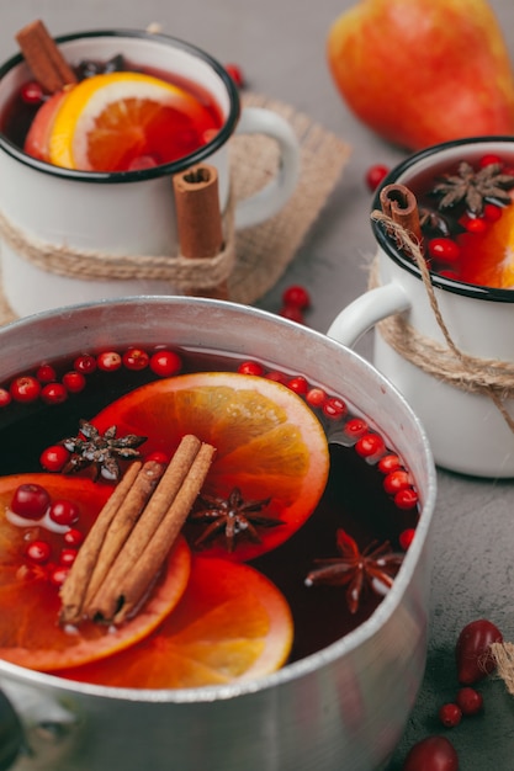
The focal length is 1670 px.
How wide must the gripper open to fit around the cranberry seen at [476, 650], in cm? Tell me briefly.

Something like 1.3cm.

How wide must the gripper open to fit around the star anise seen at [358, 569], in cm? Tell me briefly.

Something like 2.9cm.

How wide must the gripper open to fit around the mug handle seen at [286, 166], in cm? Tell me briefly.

Something like 3.2cm.

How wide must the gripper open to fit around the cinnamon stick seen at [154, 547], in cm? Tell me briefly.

Something like 1.1cm.

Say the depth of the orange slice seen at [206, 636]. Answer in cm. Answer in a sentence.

Its depth is about 48.8cm.

